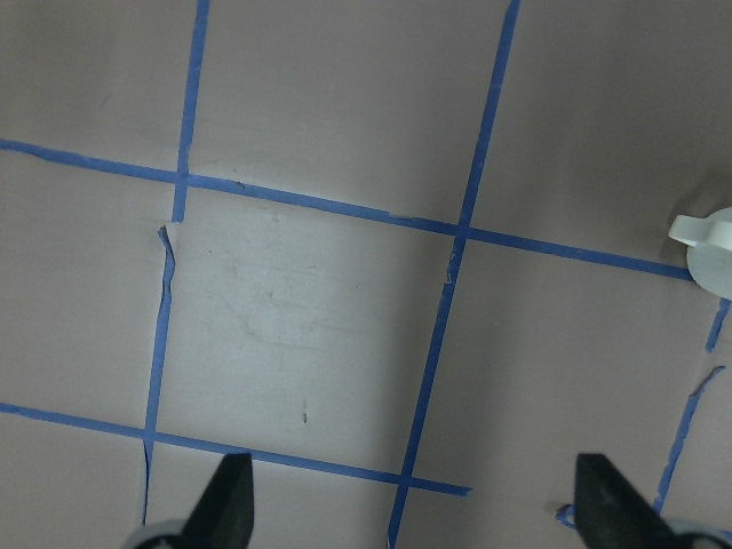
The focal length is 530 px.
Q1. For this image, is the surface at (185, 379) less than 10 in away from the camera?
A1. No

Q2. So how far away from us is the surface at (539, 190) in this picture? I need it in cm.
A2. 45.1 cm

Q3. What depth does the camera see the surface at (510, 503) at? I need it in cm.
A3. 50.2 cm

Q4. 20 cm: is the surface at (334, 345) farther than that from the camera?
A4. Yes

